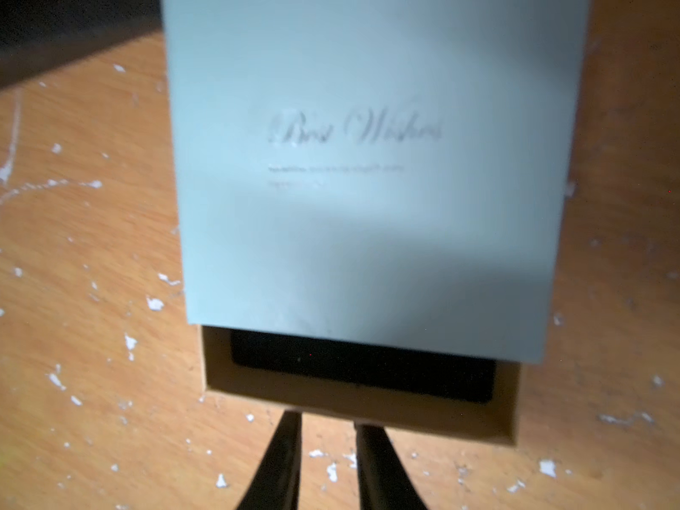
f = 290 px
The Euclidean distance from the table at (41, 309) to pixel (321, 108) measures 18 centimeters.
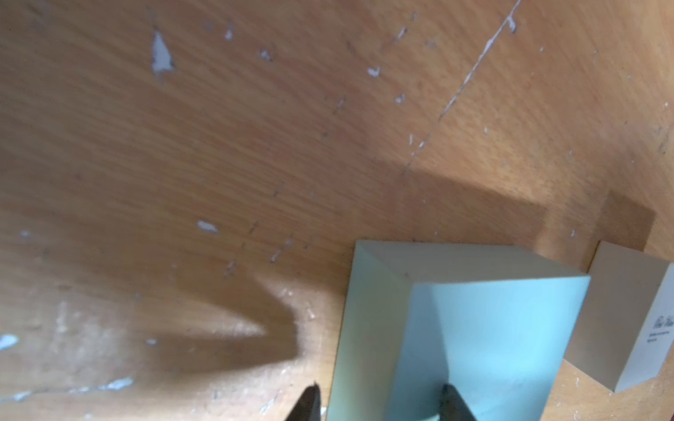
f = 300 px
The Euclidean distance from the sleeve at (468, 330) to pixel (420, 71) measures 8 centimeters.
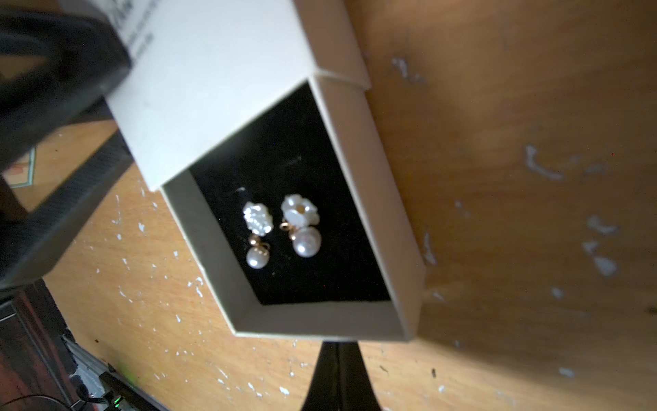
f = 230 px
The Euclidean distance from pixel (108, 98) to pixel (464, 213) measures 12 centimeters.
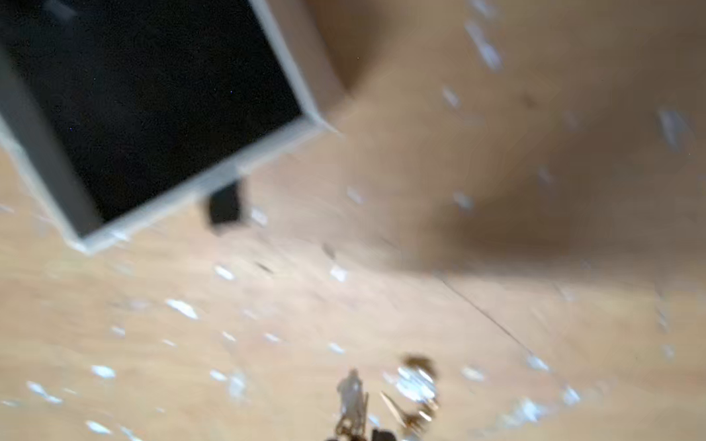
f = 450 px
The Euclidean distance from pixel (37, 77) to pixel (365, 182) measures 9 centimeters.
